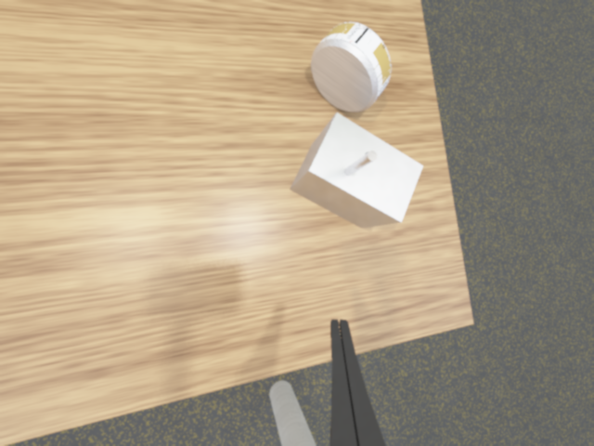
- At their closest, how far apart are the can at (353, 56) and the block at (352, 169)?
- ~5.2 centimeters.
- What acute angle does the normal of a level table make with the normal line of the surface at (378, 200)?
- ~0 deg.
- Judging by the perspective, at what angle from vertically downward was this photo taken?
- ~15 deg.
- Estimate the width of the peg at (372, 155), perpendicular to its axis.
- ~0.8 centimeters.
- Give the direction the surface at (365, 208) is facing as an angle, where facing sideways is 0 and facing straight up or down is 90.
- ~1 deg.
